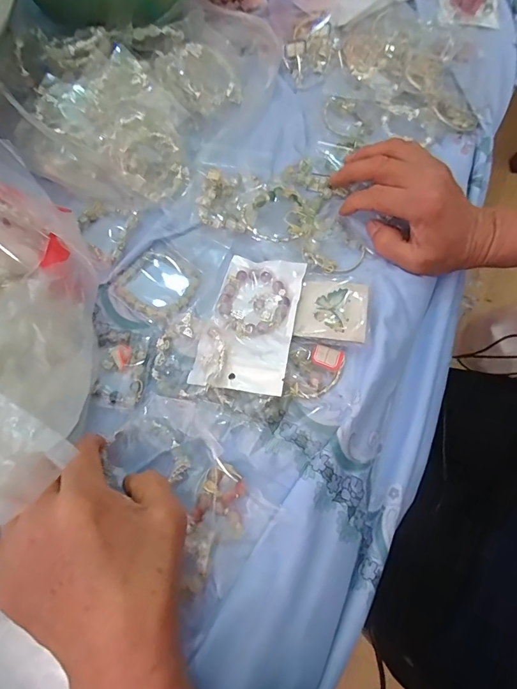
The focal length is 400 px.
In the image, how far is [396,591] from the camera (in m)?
0.40

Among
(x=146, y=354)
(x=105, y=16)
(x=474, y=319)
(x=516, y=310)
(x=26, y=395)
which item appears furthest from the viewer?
(x=474, y=319)

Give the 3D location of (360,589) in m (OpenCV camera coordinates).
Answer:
(0.076, 0.182, 0.299)

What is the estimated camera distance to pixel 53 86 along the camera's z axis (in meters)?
0.38

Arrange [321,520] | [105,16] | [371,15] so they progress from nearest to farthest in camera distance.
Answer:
1. [321,520]
2. [105,16]
3. [371,15]

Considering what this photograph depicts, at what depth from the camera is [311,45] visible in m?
0.45

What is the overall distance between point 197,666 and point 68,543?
11.8 centimetres

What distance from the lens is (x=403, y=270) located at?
1.185 ft

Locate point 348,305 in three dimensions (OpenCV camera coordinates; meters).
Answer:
(0.075, -0.033, 0.337)

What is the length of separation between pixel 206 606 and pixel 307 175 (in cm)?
37.5

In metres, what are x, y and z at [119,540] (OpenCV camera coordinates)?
(-0.072, 0.102, 0.210)

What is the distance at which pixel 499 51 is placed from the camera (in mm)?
481

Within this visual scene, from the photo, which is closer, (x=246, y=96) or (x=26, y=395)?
(x=26, y=395)

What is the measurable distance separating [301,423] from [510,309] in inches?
36.25

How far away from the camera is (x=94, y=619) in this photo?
0.20m

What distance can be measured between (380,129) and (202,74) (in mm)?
197

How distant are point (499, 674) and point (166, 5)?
718 mm

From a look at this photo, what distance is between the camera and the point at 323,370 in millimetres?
329

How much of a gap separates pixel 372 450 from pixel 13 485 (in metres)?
0.24

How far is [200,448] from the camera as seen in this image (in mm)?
305

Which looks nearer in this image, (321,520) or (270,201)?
(321,520)

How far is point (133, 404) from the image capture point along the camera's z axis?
12.36 inches

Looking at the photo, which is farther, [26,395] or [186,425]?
[186,425]
